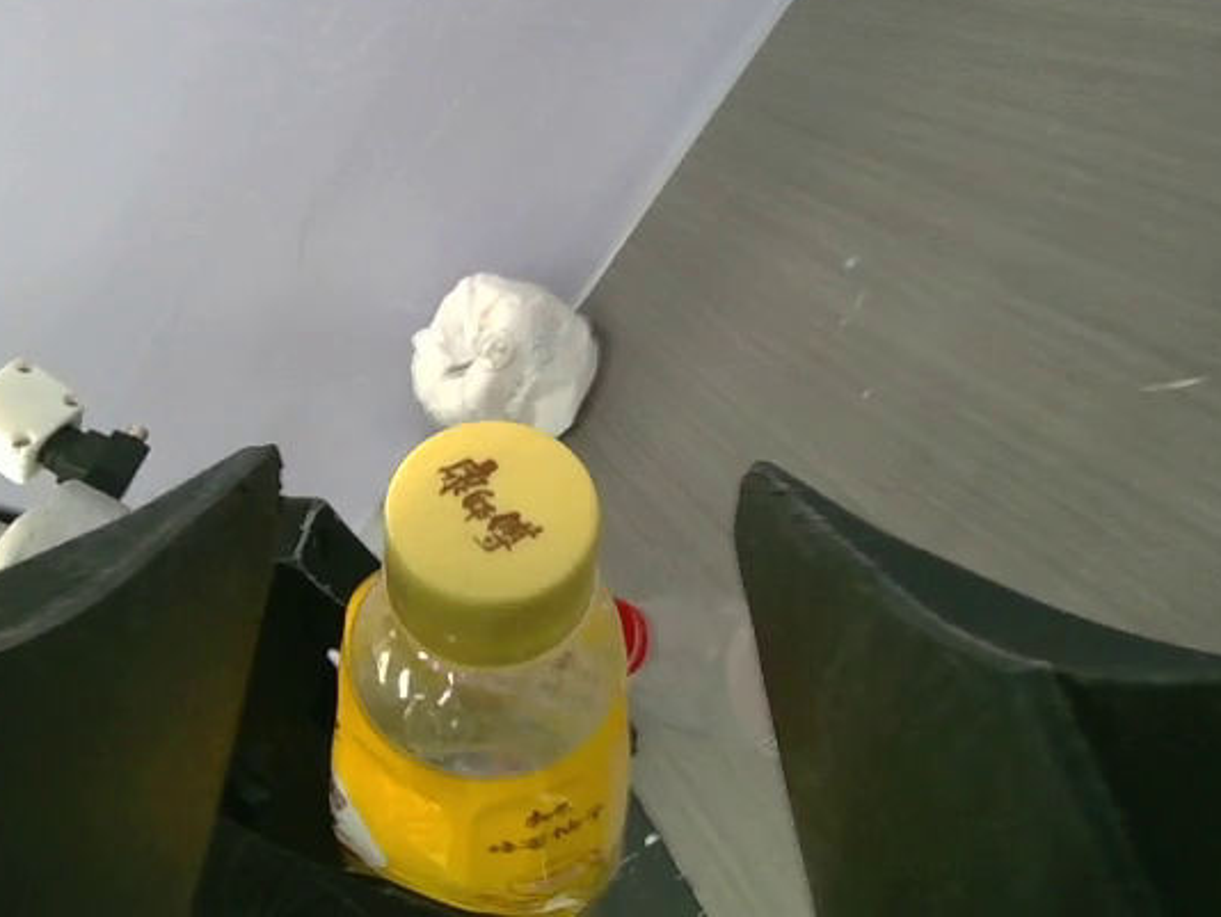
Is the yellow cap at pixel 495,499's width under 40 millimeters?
Yes
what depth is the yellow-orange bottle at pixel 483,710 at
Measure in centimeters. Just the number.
14.2
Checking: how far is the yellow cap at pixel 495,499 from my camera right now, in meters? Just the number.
0.128
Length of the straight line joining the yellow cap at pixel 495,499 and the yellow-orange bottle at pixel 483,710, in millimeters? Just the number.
39
